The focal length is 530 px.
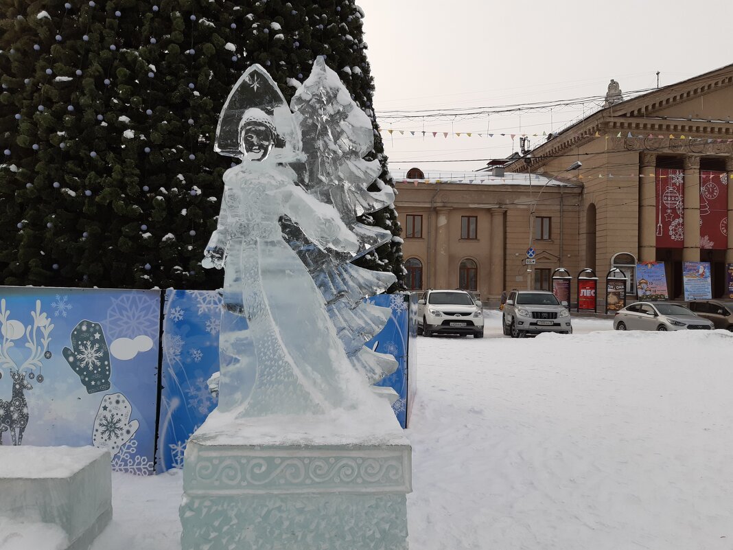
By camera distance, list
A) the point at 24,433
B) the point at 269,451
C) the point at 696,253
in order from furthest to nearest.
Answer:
the point at 696,253 > the point at 24,433 > the point at 269,451

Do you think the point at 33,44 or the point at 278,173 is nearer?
the point at 278,173

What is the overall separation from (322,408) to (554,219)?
3163cm

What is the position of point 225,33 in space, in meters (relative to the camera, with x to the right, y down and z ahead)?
(-1.31, -2.24, 4.90)

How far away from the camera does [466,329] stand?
1609 cm

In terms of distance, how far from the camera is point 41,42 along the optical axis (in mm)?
4586

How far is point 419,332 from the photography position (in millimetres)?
17031

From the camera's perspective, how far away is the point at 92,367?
4.45 m

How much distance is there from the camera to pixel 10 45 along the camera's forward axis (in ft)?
15.2

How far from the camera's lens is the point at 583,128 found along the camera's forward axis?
30625mm

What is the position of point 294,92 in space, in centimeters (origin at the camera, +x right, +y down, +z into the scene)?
(-72, -181, 522)

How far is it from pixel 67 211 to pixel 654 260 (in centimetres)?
3165

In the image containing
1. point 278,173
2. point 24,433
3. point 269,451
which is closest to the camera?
point 269,451

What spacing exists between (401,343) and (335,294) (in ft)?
8.37

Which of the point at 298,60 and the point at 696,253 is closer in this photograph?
the point at 298,60

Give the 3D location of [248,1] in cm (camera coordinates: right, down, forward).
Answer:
(-113, -261, 504)

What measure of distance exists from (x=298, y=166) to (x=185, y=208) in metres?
1.86

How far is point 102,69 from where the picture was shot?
4.55 meters

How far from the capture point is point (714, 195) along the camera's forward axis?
30859 millimetres

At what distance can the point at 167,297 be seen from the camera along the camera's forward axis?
4566 millimetres

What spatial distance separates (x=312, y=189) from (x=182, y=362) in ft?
7.14

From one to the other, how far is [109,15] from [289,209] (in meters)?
3.10

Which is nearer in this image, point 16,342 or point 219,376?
point 219,376
